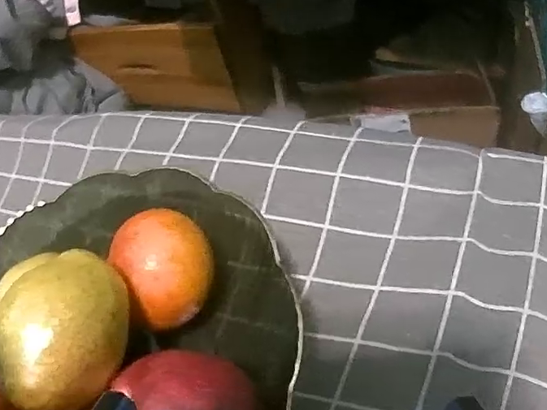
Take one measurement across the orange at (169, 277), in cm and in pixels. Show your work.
Real span ≈ 6.2 cm
Edge pixels: (140, 212), (189, 320)
Span in the image = sqrt((189 - 140)^2 + (320 - 212)^2) = 119 px
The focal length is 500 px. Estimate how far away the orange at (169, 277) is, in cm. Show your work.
Distance = focal length * real span / span in the image = 500 * 6.2 / 119 = 26.1 cm
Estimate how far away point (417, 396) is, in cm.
21.6
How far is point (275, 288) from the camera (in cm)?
27.2
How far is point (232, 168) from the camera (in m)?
0.32
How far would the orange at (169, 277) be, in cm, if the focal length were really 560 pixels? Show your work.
Distance = focal length * real span / span in the image = 560 * 6.2 / 119 = 29.2 cm
